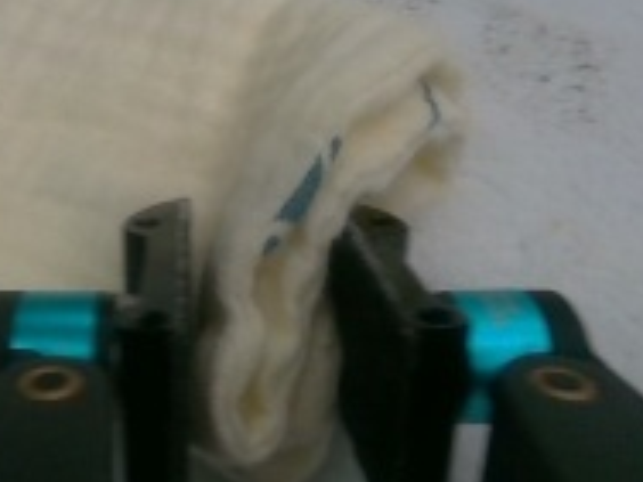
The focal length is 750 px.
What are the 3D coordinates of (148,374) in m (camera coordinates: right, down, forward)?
(-0.017, 0.013, 0.070)

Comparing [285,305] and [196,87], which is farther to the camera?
[196,87]

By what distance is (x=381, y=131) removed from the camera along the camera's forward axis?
4.10 inches

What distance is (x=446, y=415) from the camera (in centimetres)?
7.4

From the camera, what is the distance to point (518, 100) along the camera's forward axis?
5.31 inches

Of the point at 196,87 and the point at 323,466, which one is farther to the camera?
the point at 196,87

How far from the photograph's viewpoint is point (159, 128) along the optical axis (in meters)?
0.112

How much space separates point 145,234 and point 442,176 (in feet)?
0.166

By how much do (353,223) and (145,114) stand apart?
0.132 ft

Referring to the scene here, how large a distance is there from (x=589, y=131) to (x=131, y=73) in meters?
0.076

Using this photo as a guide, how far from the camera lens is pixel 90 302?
7.4cm

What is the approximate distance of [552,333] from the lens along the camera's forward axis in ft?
0.247

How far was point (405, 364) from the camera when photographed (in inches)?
2.84

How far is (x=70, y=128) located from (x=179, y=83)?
0.019 metres

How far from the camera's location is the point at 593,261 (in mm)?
120

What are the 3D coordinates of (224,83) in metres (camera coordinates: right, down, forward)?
(-0.015, -0.024, 0.114)

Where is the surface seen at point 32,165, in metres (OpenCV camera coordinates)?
(-0.045, -0.012, 0.111)

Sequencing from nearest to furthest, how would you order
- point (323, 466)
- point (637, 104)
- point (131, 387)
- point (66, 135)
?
point (131, 387)
point (323, 466)
point (66, 135)
point (637, 104)

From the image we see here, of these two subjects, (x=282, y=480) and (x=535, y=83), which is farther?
(x=535, y=83)

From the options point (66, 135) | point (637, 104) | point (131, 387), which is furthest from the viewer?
point (637, 104)

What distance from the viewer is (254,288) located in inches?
3.66

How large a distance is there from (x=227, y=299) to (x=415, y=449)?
29 mm
